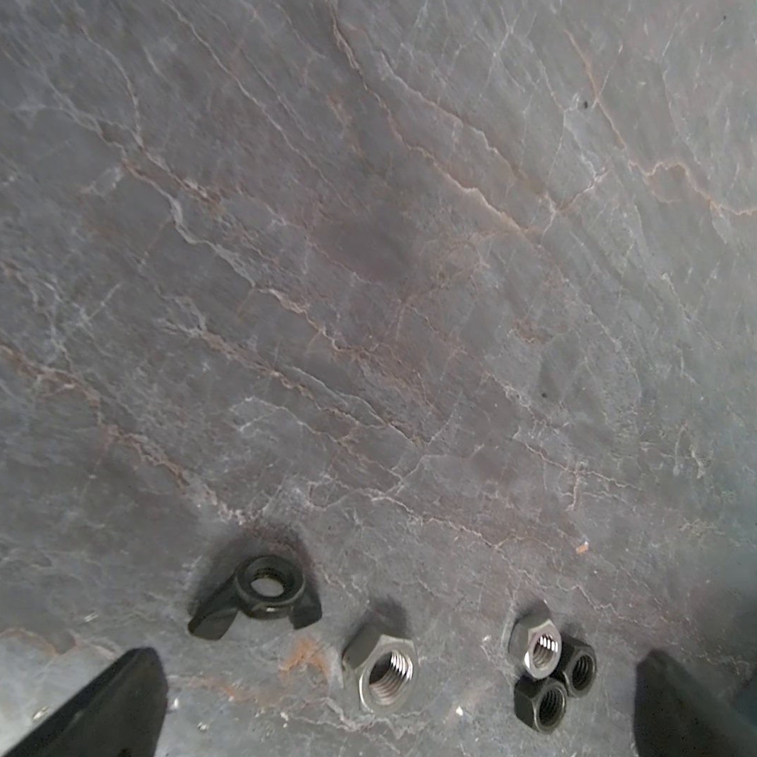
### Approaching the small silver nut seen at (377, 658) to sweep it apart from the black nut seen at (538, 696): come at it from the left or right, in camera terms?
Right.

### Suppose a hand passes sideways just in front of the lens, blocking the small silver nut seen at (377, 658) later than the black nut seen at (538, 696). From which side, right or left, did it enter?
Right.

